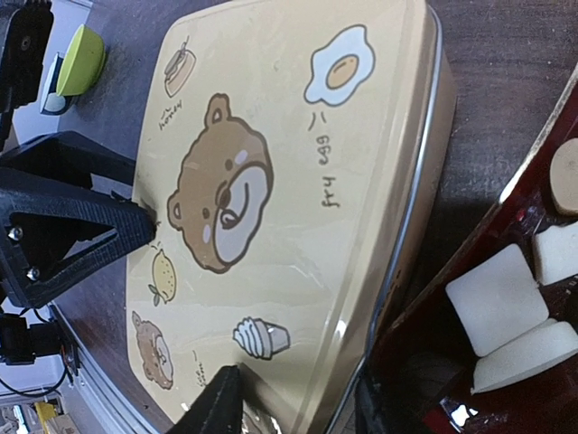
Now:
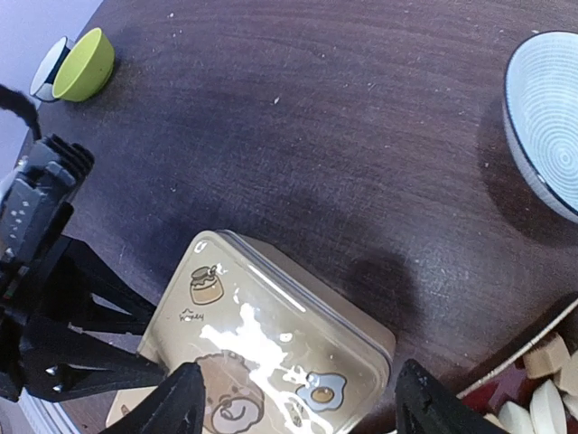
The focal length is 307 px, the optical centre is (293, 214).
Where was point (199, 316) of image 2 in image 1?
[177, 106]
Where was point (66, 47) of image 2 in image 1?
[58, 60]
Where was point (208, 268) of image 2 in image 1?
[178, 51]
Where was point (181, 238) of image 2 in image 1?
hidden
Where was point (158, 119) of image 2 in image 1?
[148, 55]
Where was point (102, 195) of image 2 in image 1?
[115, 148]
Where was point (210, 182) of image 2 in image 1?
hidden
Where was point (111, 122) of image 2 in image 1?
[112, 89]
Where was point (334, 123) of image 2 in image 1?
out of view
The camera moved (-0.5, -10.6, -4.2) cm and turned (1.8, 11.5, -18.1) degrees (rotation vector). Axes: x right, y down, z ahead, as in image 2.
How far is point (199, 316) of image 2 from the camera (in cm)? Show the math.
Match in image 1: (177, 106)
Lens distortion: too large to triangulate
Depth: about 14.4 cm
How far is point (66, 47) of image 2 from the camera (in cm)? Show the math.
Match in image 1: (58, 60)
Lens distortion: too large to triangulate
Depth: about 33.5 cm
